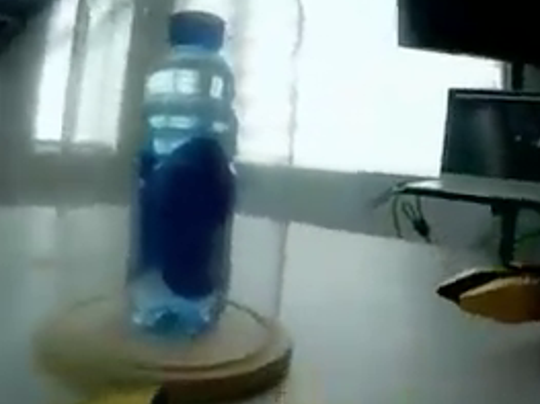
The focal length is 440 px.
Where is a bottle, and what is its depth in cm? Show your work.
Pixel: (177, 269)
Opposite edges: (137, 171), (233, 178)
Apparent size = sqrt((233 - 137)^2 + (178 - 171)^2) = 96 px
True size ≈ 6.1 cm
Distance = focal length * true size / apparent size = 440 * 6.1 / 96 = 28.0 cm
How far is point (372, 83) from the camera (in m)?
1.454
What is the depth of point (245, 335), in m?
0.282
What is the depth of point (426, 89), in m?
1.304
